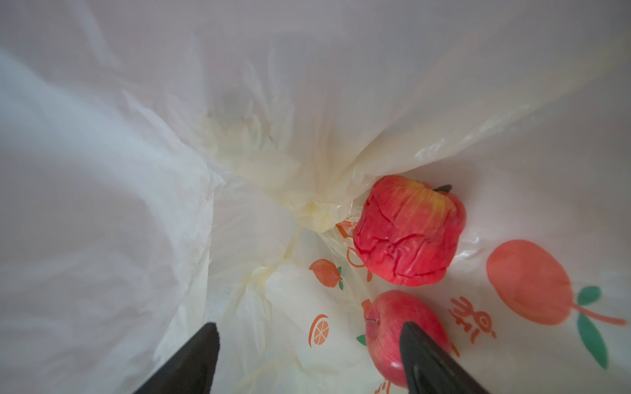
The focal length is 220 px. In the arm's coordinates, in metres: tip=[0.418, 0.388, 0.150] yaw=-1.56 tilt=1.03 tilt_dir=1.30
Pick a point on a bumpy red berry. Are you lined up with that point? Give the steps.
Bumpy red berry: at (409, 231)
Spot straight below the gripper: (416, 279)
Offset right in the picture ≈ -0.004 m
Offset up in the picture ≈ 0.029 m
Picture right, in the arm's axes = (cos(yaw), sin(yaw)) = (cos(-1.56), sin(-1.56)) = (0.011, -1.000)
Picture up, in the arm's axes = (-sin(yaw), cos(yaw)) = (1.000, 0.011)
Move = offset right * picture right + offset up * picture up = -0.004 * (0.011, -1.000) + 0.029 * (1.000, 0.011) = (0.029, 0.004) m
Target = tip + move = (0.418, 0.388) + (0.029, 0.004) = (0.447, 0.392) m
Distance to move = sqrt(0.029^2 + 0.004^2) = 0.029 m
Lined up (within 0.02 m)? 0.029 >= 0.02, so no
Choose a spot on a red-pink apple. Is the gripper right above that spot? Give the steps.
Red-pink apple: at (385, 327)
Spot straight below the gripper: (416, 279)
Offset right in the picture ≈ -0.021 m
Offset up in the picture ≈ -0.048 m
Picture right, in the arm's axes = (cos(yaw), sin(yaw)) = (cos(-1.56), sin(-1.56)) = (0.011, -1.000)
Picture up, in the arm's axes = (-sin(yaw), cos(yaw)) = (1.000, 0.011)
Move = offset right * picture right + offset up * picture up = -0.021 * (0.011, -1.000) + (-0.048) * (1.000, 0.011) = (-0.048, 0.020) m
Target = tip + move = (0.418, 0.388) + (-0.048, 0.020) = (0.370, 0.408) m
Distance to move = sqrt((-0.048)^2 + 0.020^2) = 0.052 m
Lined up (within 0.02 m)? 0.052 >= 0.02, so no
